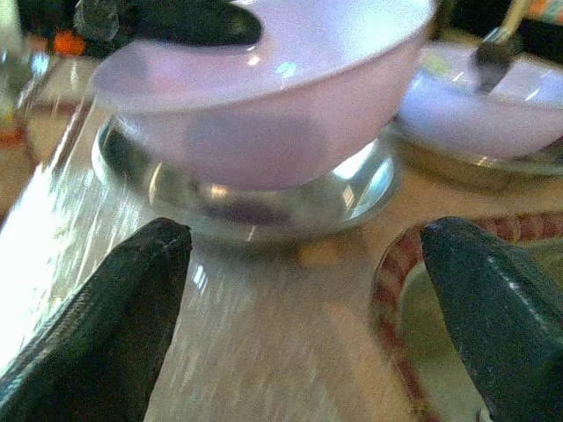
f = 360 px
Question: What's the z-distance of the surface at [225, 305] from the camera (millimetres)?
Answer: That's 142 millimetres.

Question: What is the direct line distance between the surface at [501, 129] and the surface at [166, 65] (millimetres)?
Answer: The distance is about 203 millimetres.

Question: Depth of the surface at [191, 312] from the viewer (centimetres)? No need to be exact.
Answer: About 14 centimetres from the camera.

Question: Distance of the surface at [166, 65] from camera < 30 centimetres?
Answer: yes

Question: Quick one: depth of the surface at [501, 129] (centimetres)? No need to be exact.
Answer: 22 centimetres, roughly.

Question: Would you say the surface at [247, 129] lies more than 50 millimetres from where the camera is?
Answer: yes

